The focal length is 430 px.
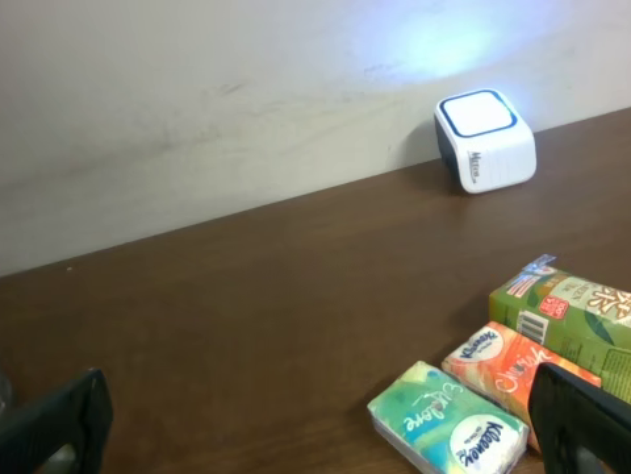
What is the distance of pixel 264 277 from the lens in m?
0.476

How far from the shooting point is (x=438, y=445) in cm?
22.8

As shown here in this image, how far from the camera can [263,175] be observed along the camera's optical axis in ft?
2.069

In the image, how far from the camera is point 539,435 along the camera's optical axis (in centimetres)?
9.1

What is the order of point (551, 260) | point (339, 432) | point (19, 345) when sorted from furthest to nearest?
point (19, 345)
point (551, 260)
point (339, 432)

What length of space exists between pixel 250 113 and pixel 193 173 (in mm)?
121

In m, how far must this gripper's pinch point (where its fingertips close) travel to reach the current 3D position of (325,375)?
0.246

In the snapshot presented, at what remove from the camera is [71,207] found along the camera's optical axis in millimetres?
636

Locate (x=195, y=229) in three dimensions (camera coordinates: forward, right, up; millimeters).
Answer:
(636, -178, 11)

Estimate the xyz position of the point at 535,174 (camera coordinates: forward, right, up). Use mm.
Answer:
(517, 270, 77)

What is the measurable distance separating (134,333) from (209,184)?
0.259m

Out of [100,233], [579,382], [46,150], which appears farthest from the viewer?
[100,233]

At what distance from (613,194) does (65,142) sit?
2.231 feet

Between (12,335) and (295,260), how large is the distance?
13.75 inches

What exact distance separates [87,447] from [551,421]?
9.5cm

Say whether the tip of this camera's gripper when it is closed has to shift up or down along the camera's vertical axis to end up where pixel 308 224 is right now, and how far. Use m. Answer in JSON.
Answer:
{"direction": "up", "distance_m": 0.050}

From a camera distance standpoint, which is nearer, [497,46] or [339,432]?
[339,432]

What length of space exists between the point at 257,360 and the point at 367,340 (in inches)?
3.78

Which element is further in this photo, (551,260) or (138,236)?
(138,236)

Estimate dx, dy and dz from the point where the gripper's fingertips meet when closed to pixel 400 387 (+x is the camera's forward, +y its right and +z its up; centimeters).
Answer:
(17.2, 5.3, -6.1)

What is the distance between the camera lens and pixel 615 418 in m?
0.068

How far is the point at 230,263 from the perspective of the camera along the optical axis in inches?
20.56

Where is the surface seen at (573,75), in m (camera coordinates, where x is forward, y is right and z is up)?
(0.587, 0.361, 0.225)

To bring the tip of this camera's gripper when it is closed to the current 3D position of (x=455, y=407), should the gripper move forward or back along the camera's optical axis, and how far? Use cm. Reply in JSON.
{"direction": "forward", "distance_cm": 14.9}

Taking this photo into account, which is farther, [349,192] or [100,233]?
[100,233]

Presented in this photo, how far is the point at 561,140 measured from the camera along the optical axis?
0.576 m

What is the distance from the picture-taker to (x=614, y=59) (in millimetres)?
579
